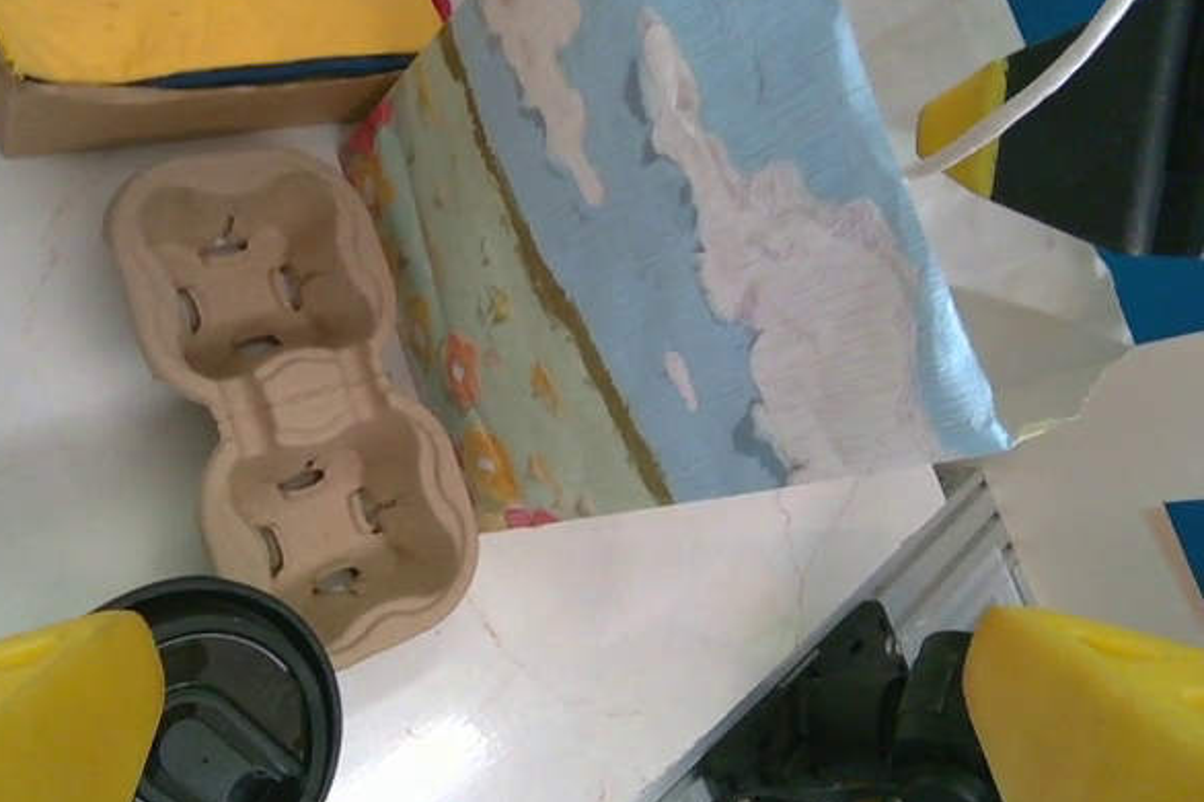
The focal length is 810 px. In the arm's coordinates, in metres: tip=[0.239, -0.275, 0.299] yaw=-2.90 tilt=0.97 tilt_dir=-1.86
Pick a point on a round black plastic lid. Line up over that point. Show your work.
Round black plastic lid: at (247, 741)
Spot straight below the gripper: (209, 646)
Offset right in the picture ≈ 0.013 m
Offset up in the picture ≈ -0.024 m
Picture right, in the arm's axes = (cos(yaw), sin(yaw)) = (cos(-2.90), sin(-2.90)) = (-0.971, -0.239)
Picture up, in the arm's axes = (-sin(yaw), cos(yaw)) = (0.239, -0.971)
Move = offset right · picture right + offset up · picture up = 0.013 · (-0.971, -0.239) + (-0.024) · (0.239, -0.971) = (-0.018, 0.020) m
Target = tip + move = (0.239, -0.275) + (-0.018, 0.020) = (0.221, -0.255) m
Distance to move = √((-0.018)² + 0.020²) = 0.027 m
Lined up to begin with (within 0.02 m)? 0.027 ≥ 0.02, so no
